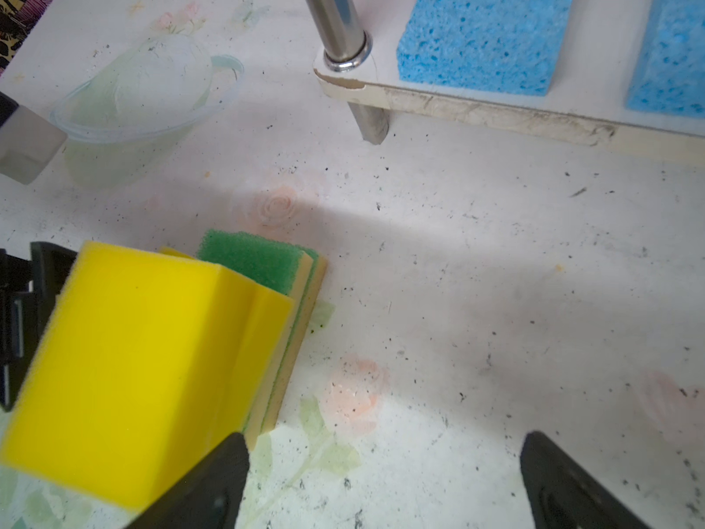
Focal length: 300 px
Which side of the frame should the arm head for if it wants to touch the blue sponge near (479, 45): right or left?
Options: left | right
right
To set a block down between the outermost bright yellow sponge near (124, 410) and the blue sponge near (479, 45) in the image, which side of the blue sponge near (479, 45) should it go on, left or right?
Options: left | right
left
Using the usual image convention with the origin at the top-left corner, which has a greater row index: the outermost bright yellow sponge near (124, 410) or the blue sponge near (479, 45)?
Options: the outermost bright yellow sponge | the blue sponge
the outermost bright yellow sponge
If you crop this photo a little at a time from the top edge, which of the blue sponge near (479, 45) or the outermost bright yellow sponge near (124, 410) gets cut off first?
Options: the blue sponge | the outermost bright yellow sponge
the blue sponge
